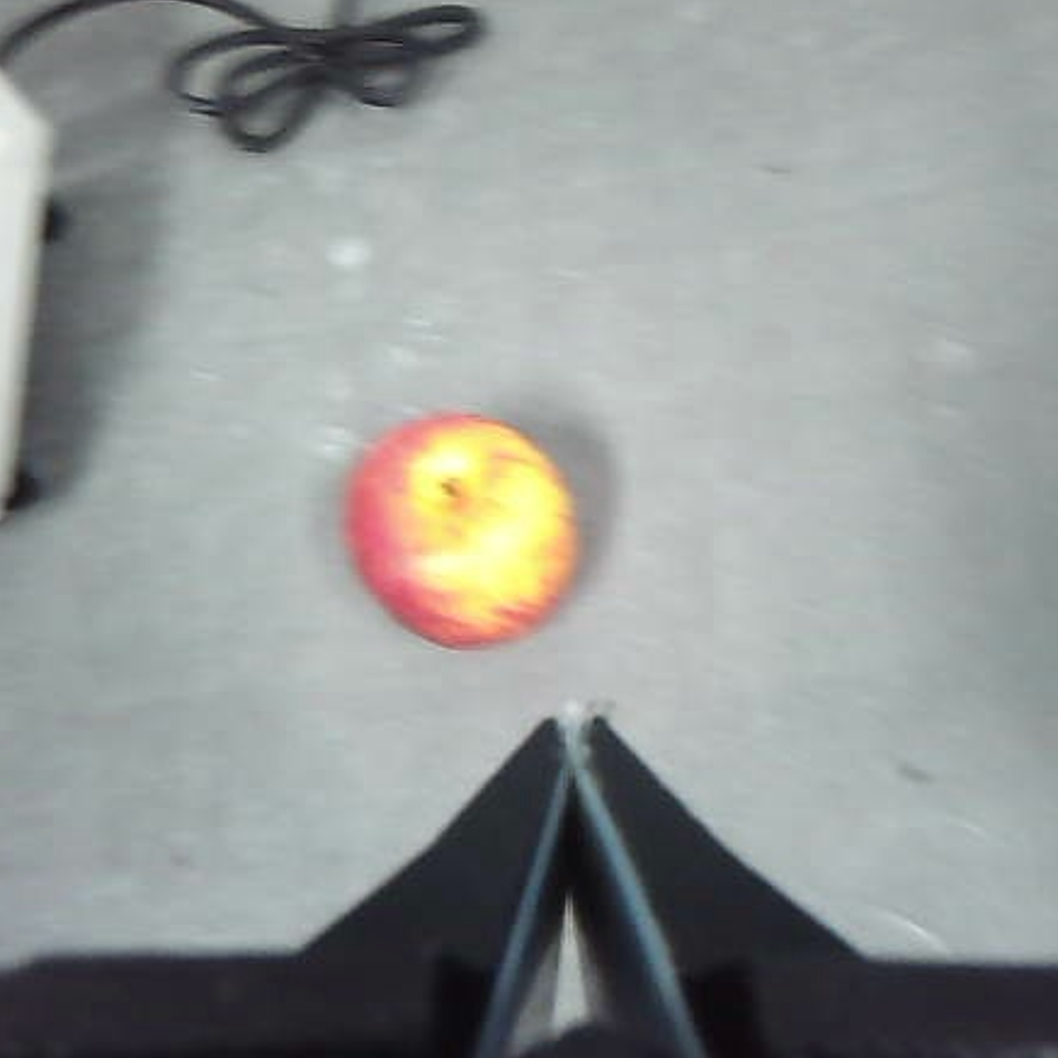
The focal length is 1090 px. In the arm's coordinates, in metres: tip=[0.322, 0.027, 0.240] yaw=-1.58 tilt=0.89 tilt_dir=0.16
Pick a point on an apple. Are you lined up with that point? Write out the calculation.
Apple: at (464, 530)
Going straight down, the gripper lands at: (724, 975)
Offset right in the picture ~ -0.067 m
Offset up in the picture ~ 0.121 m
Picture right, in the arm's axes = (cos(yaw), sin(yaw)) = (cos(-1.58), sin(-1.58)) = (-0.009, -1.000)
Picture up, in the arm's axes = (-sin(yaw), cos(yaw)) = (1.000, -0.009)
Move = offset right * picture right + offset up * picture up = -0.067 * (-0.009, -1.000) + 0.121 * (1.000, -0.009) = (0.122, 0.066) m
New position = tip + move = (0.322, 0.027) + (0.122, 0.066) = (0.444, 0.093) m
Length of the move = sqrt(0.122**2 + 0.066**2) = 0.139 m
Lined up (within 0.02 m)? 0.139 >= 0.02, so no
